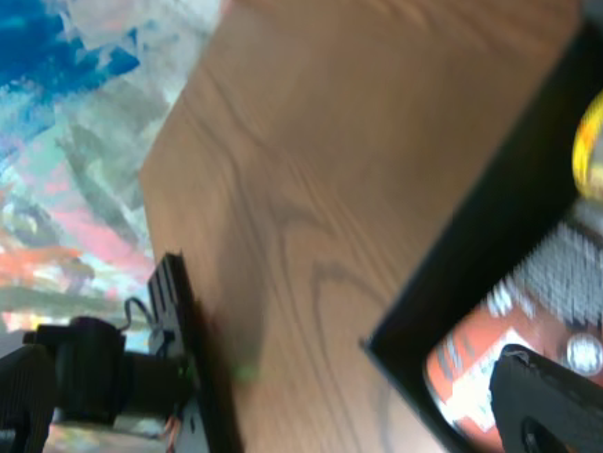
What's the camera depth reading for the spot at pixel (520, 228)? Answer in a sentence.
The range from the camera to the spot at pixel (520, 228) is 23 centimetres.
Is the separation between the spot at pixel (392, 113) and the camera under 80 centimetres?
Yep
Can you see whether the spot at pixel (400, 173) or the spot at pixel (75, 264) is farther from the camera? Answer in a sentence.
Comparing the spot at pixel (75, 264) and the spot at pixel (400, 173), the more distant object is the spot at pixel (75, 264).
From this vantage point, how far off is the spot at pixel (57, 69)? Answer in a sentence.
Seen from the camera, the spot at pixel (57, 69) lies at a depth of 77 centimetres.
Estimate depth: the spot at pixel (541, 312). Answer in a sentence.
The range from the camera to the spot at pixel (541, 312) is 18 centimetres.
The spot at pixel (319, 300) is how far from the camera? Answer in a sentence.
From where the picture was taken, the spot at pixel (319, 300) is about 38 centimetres away.
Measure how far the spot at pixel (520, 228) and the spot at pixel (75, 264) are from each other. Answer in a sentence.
The estimated distance from the spot at pixel (75, 264) to the spot at pixel (520, 228) is 102 centimetres.
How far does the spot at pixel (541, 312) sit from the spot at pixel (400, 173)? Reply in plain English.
Straight-line distance, the spot at pixel (400, 173) to the spot at pixel (541, 312): 19 centimetres.
